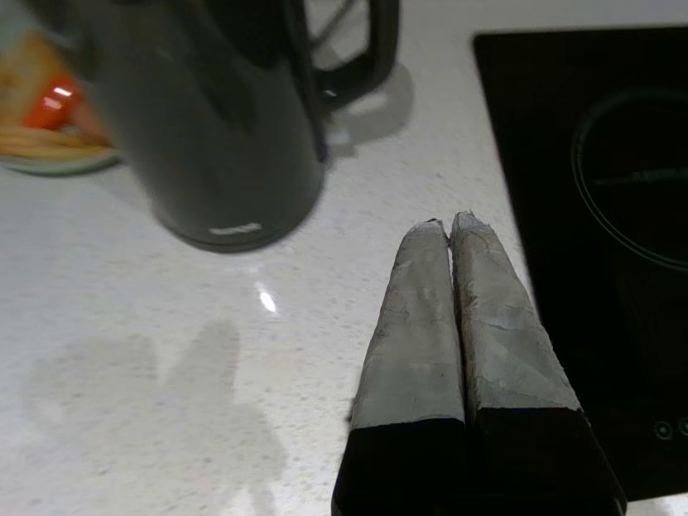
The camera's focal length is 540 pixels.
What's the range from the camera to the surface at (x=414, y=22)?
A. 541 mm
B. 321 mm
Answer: A
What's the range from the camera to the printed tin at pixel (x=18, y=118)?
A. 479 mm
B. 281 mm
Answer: A
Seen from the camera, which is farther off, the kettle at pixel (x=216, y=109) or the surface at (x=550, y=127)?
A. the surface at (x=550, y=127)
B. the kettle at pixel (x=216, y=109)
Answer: A
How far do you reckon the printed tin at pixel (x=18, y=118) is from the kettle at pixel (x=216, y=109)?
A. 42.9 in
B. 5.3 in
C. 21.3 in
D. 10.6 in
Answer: D
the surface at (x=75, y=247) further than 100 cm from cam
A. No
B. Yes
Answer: A
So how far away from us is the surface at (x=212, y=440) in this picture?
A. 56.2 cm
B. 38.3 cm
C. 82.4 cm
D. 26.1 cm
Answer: B
